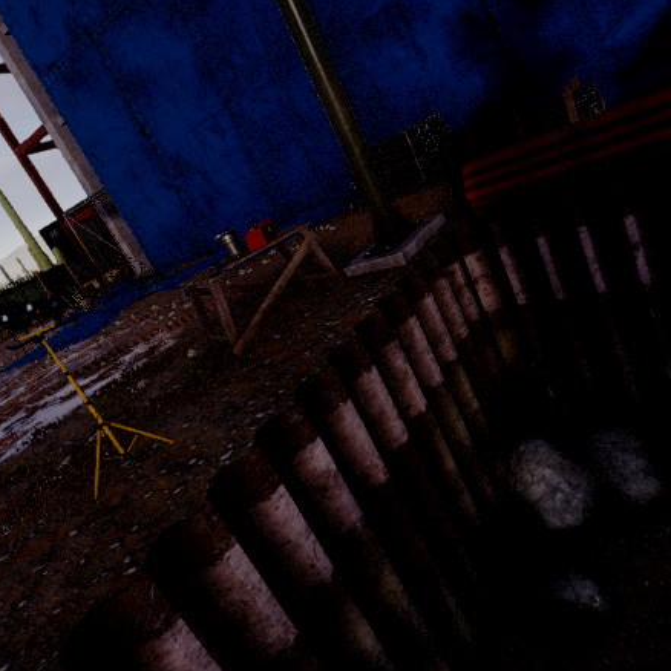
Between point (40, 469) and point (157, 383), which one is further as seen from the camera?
point (157, 383)

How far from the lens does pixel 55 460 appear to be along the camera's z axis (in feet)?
17.9

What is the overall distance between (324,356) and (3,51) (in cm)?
2496

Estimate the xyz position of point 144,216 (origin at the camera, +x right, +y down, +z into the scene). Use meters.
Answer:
(-7.32, -4.71, 19.46)

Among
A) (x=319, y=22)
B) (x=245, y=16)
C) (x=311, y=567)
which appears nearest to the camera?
(x=311, y=567)

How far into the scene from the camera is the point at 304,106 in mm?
13250

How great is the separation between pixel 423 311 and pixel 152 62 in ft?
46.8

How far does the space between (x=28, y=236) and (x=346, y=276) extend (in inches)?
887

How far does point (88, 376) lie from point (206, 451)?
18.0ft

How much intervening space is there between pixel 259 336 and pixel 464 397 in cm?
269

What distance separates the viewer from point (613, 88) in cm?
911

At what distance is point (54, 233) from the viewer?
3656cm

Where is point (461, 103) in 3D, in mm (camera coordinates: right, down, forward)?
(3029, -5554, 11004)

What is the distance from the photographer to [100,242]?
1371 inches

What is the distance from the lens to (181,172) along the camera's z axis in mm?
17114

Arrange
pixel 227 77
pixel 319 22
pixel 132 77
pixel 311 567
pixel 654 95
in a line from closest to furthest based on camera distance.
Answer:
pixel 311 567 < pixel 654 95 < pixel 319 22 < pixel 227 77 < pixel 132 77

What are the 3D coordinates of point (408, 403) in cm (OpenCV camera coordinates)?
(80, 70, 526)

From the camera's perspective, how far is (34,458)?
564 centimetres

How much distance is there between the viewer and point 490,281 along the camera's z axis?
21.5 feet

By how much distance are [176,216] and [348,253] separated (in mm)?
12325

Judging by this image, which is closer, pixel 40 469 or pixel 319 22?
pixel 40 469

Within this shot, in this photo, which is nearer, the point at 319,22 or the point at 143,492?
the point at 143,492

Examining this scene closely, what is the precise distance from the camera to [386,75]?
1158 centimetres
